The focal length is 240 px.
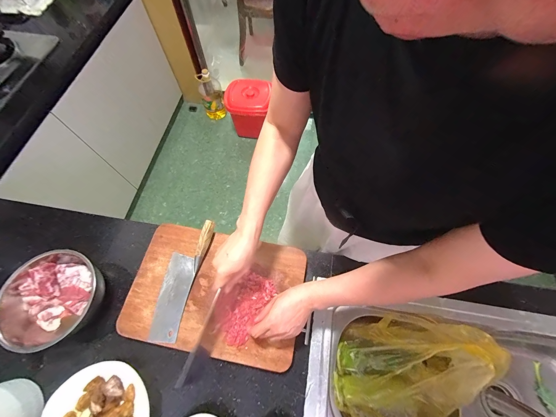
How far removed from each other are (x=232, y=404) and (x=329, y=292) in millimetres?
317

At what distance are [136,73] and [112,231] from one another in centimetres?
105.5

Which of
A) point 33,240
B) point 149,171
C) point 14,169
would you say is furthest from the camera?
point 149,171

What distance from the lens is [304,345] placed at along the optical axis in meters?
0.533

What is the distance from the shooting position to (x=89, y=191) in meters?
1.121

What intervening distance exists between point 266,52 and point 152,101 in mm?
1130

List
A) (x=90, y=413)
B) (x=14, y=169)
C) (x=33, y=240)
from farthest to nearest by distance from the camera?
1. (x=14, y=169)
2. (x=33, y=240)
3. (x=90, y=413)

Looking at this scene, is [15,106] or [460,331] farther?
[15,106]

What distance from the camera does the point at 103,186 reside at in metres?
1.190

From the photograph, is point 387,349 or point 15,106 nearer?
point 387,349

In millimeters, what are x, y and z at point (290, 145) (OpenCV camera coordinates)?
(24, -119, 445)

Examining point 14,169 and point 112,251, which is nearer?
point 112,251

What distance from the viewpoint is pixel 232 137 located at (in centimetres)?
170.9

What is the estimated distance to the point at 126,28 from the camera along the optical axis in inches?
44.86

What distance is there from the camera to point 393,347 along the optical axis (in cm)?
52.2

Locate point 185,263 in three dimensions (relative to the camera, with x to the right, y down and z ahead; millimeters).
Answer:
(-226, 135, 582)

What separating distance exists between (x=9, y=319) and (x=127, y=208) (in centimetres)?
93.6

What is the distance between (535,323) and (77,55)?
1666 mm

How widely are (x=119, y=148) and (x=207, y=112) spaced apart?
0.687 metres

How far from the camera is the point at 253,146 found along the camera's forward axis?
1715 millimetres

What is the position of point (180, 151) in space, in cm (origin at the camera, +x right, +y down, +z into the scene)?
(-66.9, -39.0, 162.7)

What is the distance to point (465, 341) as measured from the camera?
1.564ft

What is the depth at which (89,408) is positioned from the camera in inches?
17.88
